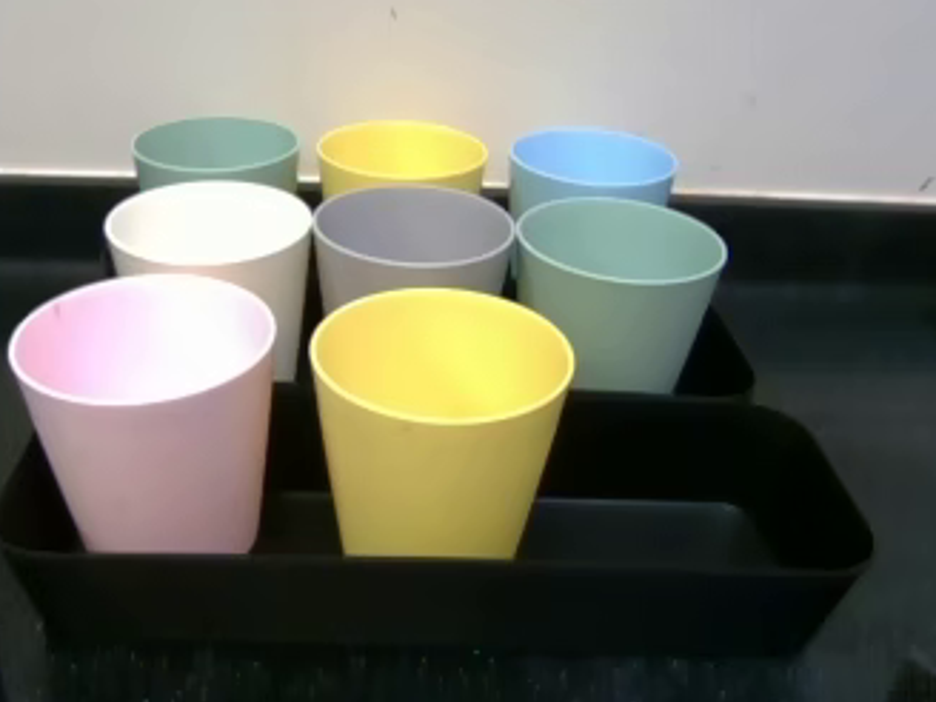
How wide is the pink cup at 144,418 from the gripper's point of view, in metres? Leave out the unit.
0.066
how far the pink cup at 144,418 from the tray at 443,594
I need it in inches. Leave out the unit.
3.8
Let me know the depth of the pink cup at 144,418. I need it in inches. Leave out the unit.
9.6
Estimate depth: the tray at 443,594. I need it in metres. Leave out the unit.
0.265
